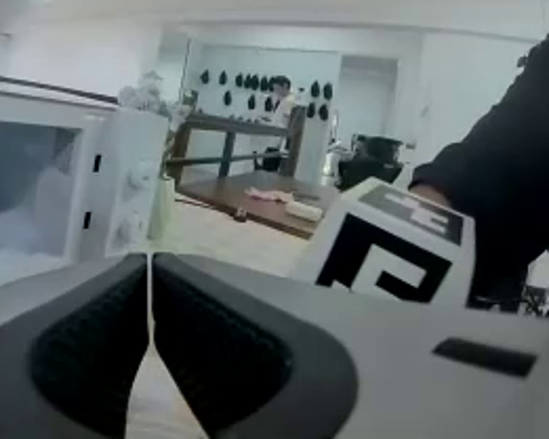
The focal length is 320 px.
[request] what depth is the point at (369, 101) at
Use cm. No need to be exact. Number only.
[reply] 467
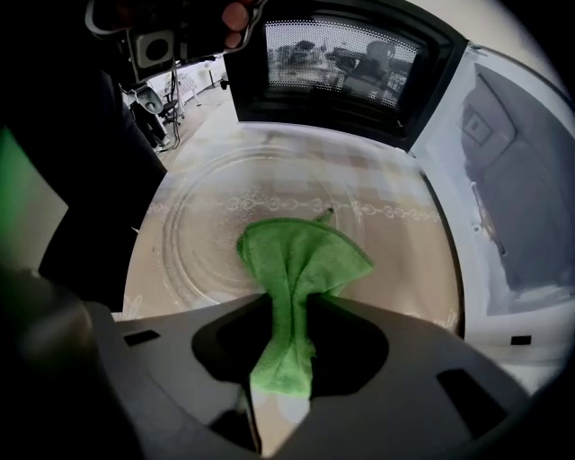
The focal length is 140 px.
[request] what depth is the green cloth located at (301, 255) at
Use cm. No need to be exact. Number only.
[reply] 10
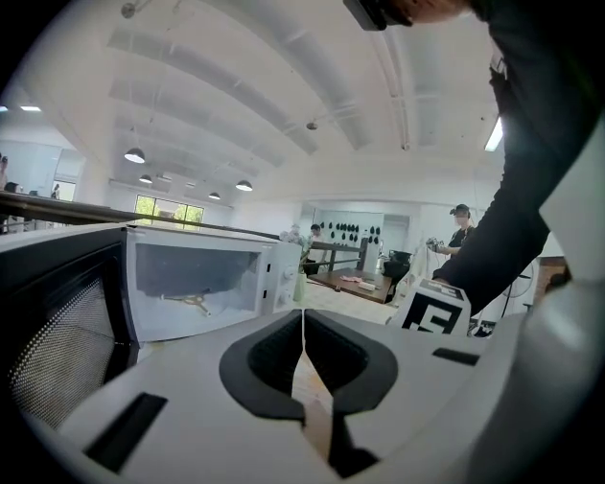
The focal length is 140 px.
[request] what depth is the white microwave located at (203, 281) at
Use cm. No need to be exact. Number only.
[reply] 44
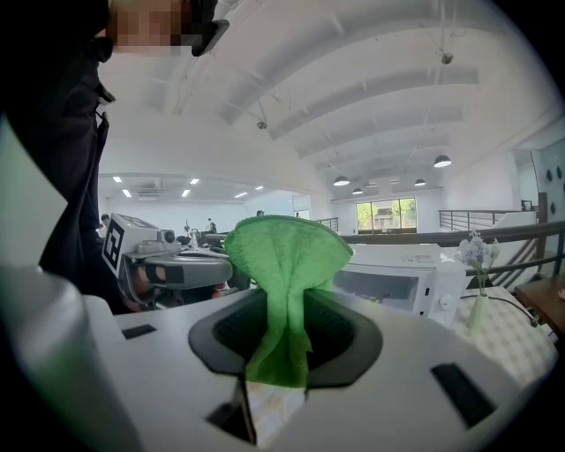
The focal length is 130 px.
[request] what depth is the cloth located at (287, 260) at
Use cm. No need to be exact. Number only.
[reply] 10
